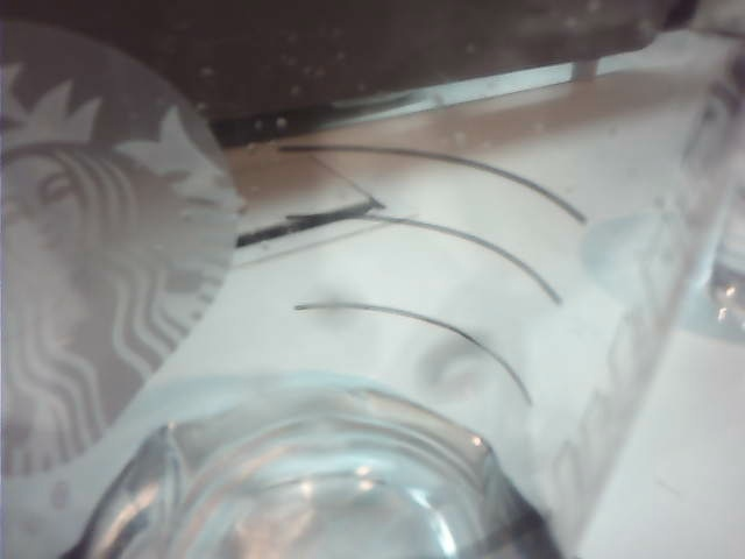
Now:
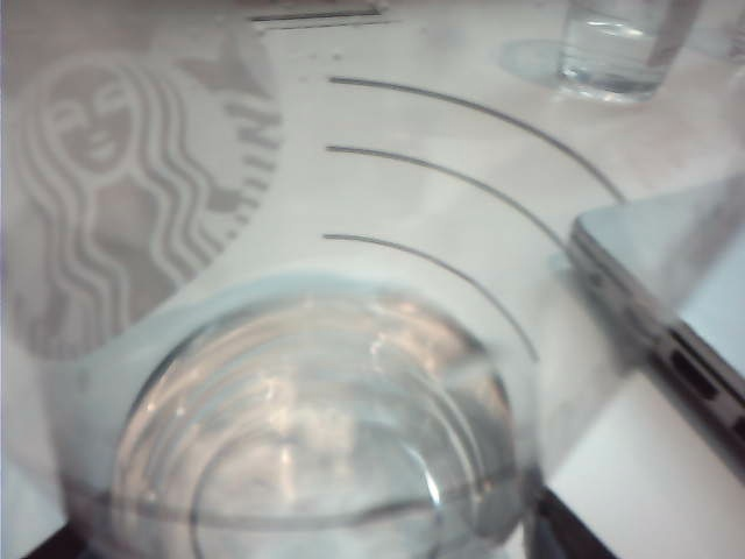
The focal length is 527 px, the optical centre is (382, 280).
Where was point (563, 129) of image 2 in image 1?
out of view
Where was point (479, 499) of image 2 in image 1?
moved
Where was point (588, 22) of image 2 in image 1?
out of view
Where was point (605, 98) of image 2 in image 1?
out of view
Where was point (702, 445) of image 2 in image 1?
out of view
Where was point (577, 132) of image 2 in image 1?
out of view
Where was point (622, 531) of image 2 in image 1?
out of view
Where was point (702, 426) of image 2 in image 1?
out of view
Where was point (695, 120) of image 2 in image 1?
out of view
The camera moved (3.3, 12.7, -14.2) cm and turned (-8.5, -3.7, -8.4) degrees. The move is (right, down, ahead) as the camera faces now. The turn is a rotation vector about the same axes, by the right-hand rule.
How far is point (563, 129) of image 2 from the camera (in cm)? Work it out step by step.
Match in image 1: out of view, so can't triangulate
Depth ≈ 29.1 cm
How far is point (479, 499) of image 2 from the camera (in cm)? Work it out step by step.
Match in image 1: it moved, so can't triangulate
Depth ≈ 12.1 cm
